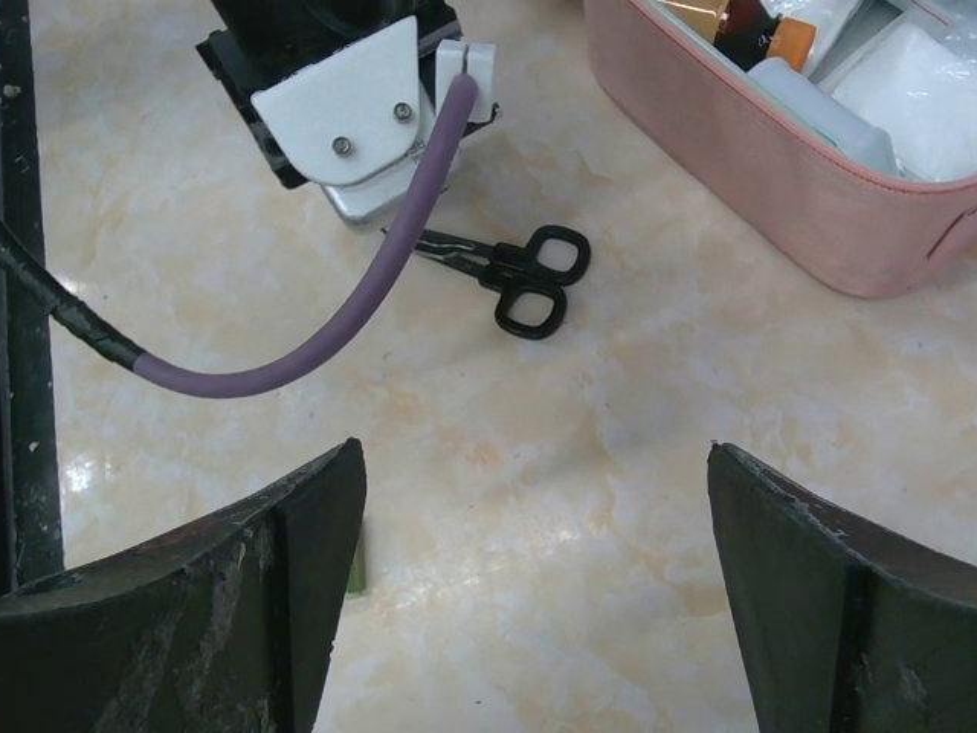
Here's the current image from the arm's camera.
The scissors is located 19.8 cm from the end effector's fingertips.
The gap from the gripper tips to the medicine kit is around 22.8 cm.
